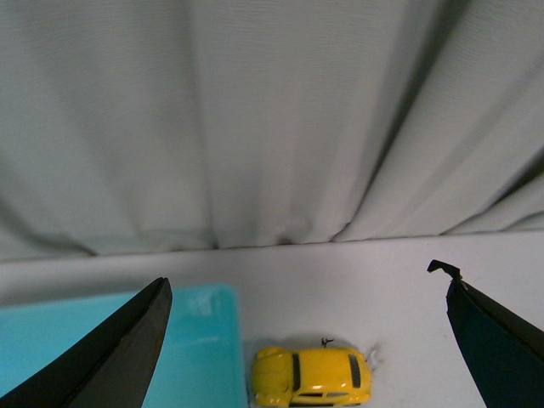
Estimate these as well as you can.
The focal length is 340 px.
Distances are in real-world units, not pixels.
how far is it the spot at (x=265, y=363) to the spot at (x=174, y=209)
They're about 6 inches apart.
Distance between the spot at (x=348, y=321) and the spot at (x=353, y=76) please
About 9 inches, straight-line.
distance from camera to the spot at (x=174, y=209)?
I'd say 11 inches.
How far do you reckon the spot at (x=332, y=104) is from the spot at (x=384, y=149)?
~3 inches
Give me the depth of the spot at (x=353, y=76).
I'd estimate 7 inches.
